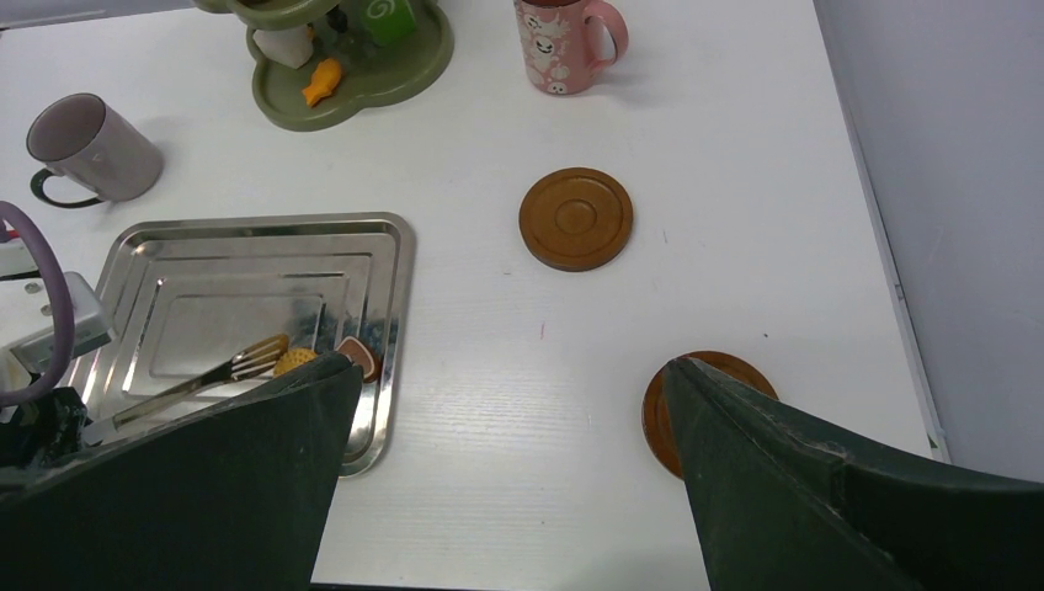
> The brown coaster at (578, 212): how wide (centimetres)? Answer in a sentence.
The true width of the brown coaster at (578, 212) is 10.7 cm.
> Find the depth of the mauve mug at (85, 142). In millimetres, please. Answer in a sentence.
The distance between the lens and the mauve mug at (85, 142) is 564 mm.
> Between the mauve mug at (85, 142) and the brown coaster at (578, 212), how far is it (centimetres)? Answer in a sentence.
The brown coaster at (578, 212) and the mauve mug at (85, 142) sit about 53.2 cm from each other.
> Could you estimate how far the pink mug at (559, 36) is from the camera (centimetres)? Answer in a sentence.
Relative to the camera, the pink mug at (559, 36) sits at a depth of 49.9 cm.
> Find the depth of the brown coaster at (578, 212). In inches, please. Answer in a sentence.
The z-distance from the camera to the brown coaster at (578, 212) is 20.2 in.
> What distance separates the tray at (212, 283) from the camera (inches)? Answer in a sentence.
The camera sees the tray at (212, 283) at a depth of 21.7 in.
